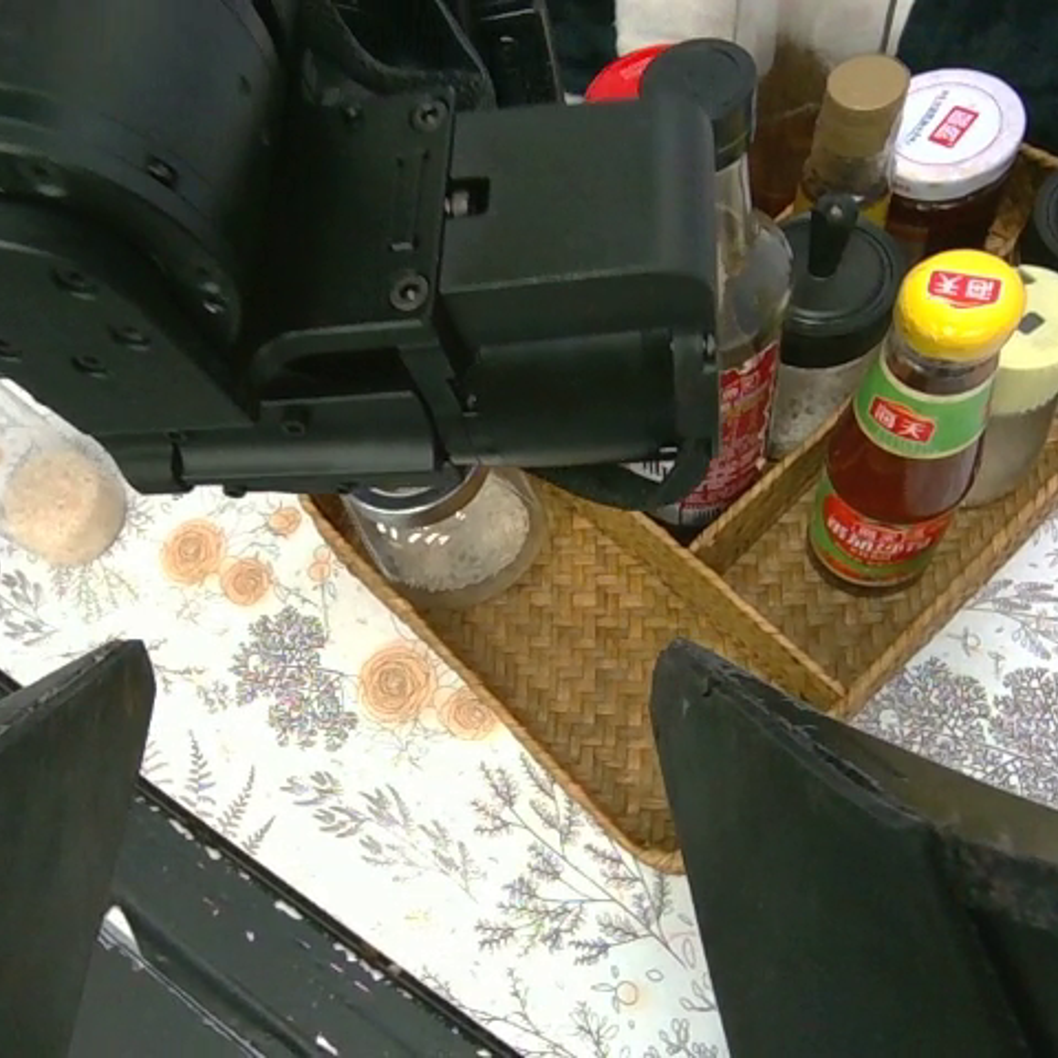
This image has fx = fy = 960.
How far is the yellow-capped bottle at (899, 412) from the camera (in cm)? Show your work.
Actual span ≈ 4.5 cm
Opposite edges: (856, 393), (980, 450)
Span in the image = sqrt((980 - 856)^2 + (450 - 393)^2) = 136 px
Distance from the camera = focal length * actual span / span in the image = 960 * 4.5 / 136 = 31.8 cm
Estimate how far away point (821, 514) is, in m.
0.400
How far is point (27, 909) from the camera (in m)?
0.102
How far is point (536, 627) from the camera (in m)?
0.468
